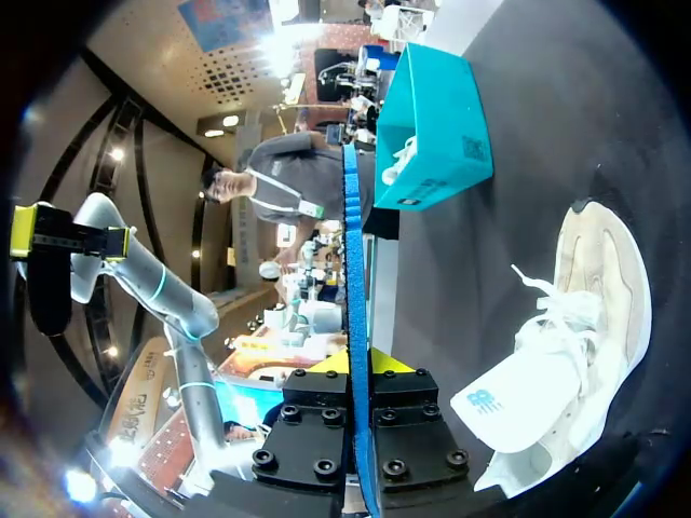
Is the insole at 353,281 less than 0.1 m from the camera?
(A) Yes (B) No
A

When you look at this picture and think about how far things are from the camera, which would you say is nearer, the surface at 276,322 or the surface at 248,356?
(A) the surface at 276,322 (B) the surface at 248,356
A

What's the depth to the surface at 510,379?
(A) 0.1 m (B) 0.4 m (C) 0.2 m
A

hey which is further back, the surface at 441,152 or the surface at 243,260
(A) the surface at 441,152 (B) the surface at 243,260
B

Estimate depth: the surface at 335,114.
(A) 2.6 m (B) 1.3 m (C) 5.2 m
C

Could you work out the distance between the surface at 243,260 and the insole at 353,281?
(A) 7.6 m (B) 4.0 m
A

